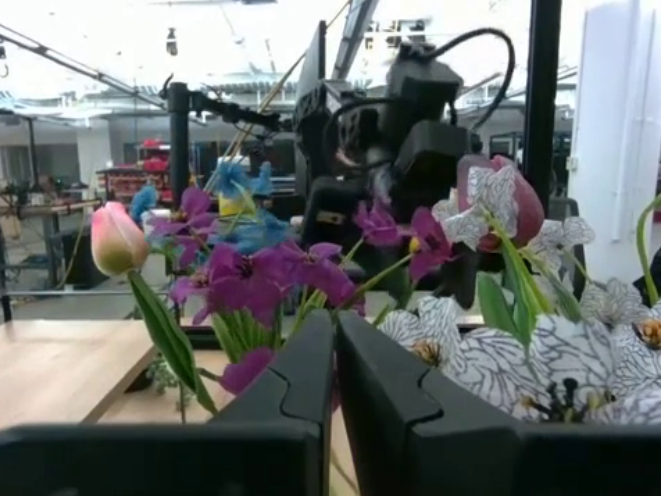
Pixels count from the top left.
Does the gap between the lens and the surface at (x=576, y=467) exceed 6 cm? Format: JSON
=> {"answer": false}
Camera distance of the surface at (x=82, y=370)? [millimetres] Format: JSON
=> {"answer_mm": 356}
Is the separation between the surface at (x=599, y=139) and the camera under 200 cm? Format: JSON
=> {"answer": false}
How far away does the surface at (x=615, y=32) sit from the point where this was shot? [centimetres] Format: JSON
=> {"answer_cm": 326.6}
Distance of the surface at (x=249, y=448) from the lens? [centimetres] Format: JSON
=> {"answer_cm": 3.4}
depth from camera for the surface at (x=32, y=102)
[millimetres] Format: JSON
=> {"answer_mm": 3883}
